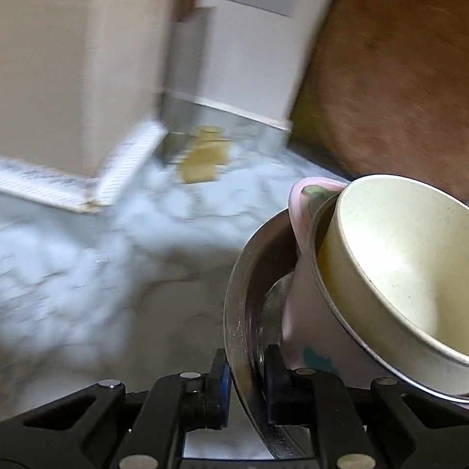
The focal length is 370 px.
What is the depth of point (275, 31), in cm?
37.6
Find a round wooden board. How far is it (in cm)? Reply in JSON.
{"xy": [441, 85], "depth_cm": 37.5}
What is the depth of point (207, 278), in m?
0.343
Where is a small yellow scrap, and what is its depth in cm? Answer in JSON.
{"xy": [203, 160], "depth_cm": 43.7}
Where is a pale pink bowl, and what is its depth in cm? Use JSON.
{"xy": [304, 313], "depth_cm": 13.5}
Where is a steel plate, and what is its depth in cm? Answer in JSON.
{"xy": [240, 293], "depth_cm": 14.8}
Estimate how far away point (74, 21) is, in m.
0.183
